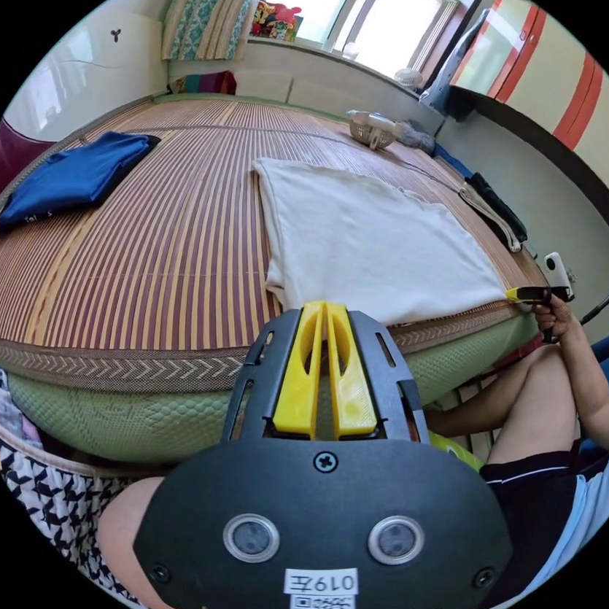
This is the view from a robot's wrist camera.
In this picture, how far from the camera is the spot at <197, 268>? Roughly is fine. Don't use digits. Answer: thirty-five centimetres
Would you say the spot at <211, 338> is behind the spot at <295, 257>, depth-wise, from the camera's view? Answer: no
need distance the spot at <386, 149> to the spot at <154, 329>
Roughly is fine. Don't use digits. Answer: two hundred twenty centimetres
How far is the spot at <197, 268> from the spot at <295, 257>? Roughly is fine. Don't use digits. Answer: nineteen centimetres
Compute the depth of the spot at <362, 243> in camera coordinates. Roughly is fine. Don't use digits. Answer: fifty centimetres
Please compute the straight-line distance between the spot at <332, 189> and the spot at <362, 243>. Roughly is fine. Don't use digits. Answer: twenty-three centimetres
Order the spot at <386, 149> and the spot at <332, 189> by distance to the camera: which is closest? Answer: the spot at <332, 189>
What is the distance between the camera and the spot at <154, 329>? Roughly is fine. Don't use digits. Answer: twenty-eight centimetres
